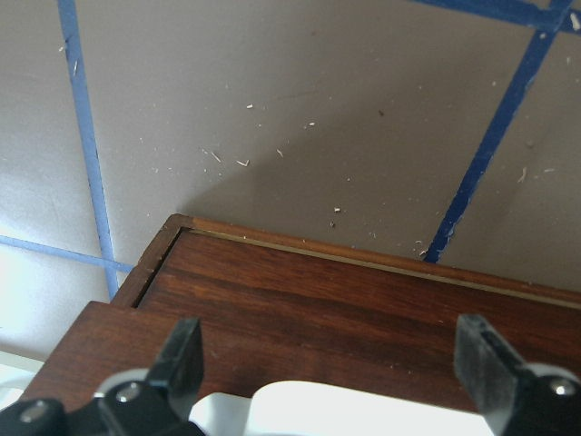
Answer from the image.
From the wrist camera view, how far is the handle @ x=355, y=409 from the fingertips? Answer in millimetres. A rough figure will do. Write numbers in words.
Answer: forty-six millimetres
